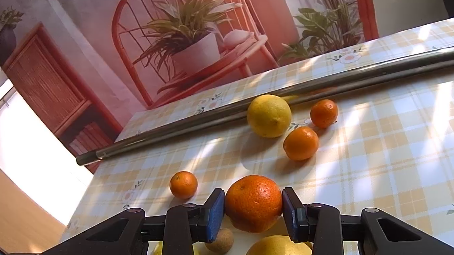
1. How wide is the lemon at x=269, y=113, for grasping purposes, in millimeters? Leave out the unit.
56
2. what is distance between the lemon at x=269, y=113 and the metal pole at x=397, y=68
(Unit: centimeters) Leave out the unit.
18.3
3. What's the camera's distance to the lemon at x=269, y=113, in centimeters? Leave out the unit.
30.4
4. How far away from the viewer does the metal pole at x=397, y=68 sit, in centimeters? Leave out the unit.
28.8
